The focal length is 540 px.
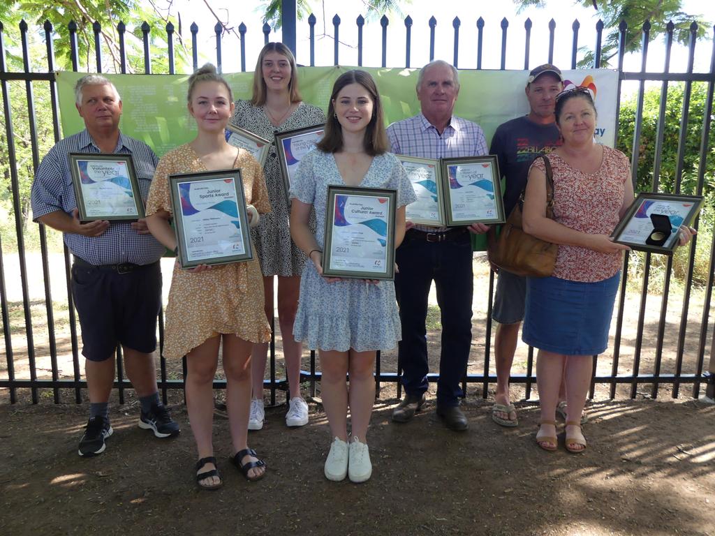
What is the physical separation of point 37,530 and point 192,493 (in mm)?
773

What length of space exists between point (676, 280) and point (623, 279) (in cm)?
597

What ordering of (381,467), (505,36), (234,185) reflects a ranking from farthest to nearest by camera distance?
(505,36) > (381,467) > (234,185)

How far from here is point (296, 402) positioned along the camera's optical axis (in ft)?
13.3

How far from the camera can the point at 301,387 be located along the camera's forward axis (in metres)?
4.72

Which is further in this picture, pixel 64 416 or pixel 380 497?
pixel 64 416

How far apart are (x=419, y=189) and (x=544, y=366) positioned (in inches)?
56.7

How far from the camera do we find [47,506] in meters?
2.99

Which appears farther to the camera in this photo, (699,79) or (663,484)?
(699,79)

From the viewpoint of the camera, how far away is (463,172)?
11.7 feet

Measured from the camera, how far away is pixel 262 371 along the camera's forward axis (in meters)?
3.89

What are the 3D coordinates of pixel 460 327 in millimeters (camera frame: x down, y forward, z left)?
(415, 3766, -717)

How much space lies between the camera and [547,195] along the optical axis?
334cm

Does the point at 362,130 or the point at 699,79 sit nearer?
the point at 362,130

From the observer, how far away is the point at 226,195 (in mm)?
2834

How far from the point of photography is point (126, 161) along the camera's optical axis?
3.28 meters

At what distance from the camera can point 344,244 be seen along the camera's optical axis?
9.39 ft

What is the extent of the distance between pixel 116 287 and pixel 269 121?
1.46 m

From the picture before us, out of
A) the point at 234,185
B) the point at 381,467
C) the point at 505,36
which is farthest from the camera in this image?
the point at 505,36

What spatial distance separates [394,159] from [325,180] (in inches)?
17.3

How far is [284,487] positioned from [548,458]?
5.56 ft

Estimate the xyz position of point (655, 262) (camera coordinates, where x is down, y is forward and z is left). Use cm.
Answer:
(-11, 973, -537)

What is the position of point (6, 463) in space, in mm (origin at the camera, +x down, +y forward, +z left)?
(1245, 3453, 2239)
